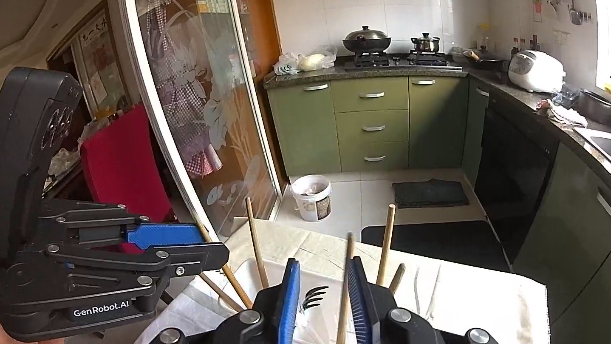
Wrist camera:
If columns are counted from the image's right edge, is the pale chopstick at <387, 246>'s column number minus the wooden chopstick at <259, 265>'s positive or negative?
Negative
If the pale chopstick at <387, 246> stays put and the wooden chopstick at <259, 265> is nudged so they touch, which way is the wooden chopstick at <259, 265> nudged, left or right, as the camera sees it?
Right
